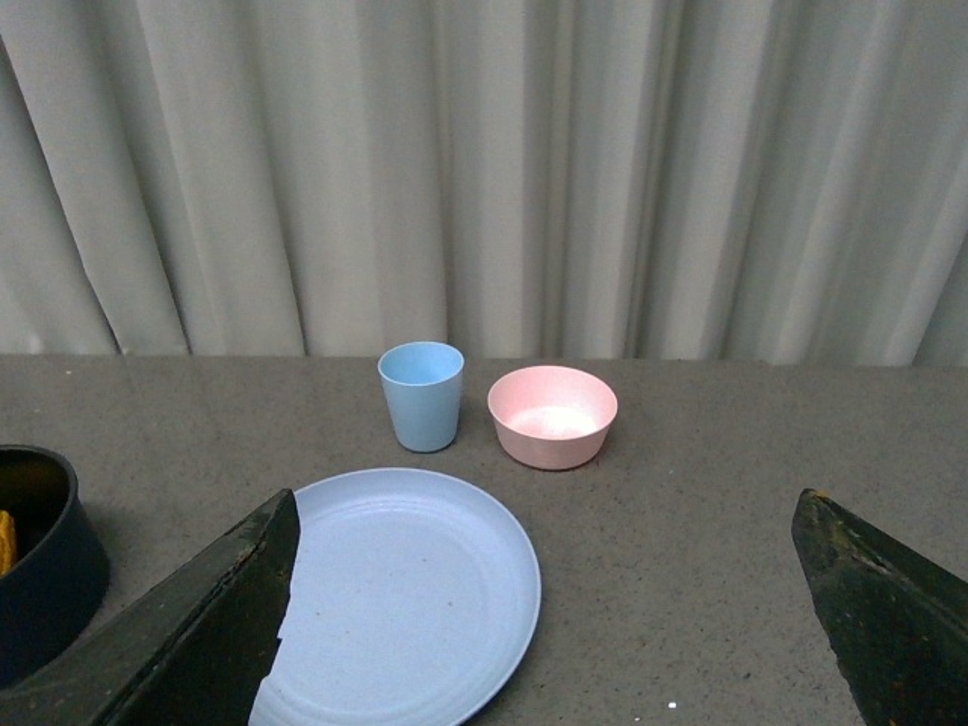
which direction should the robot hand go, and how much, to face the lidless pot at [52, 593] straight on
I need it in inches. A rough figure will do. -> left: 11 inches / down: 9 inches
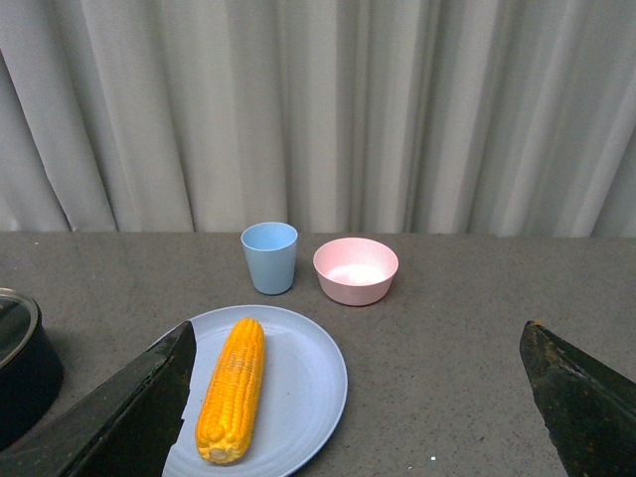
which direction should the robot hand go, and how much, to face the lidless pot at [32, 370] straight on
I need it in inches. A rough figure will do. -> left: 11 inches / down: 9 inches
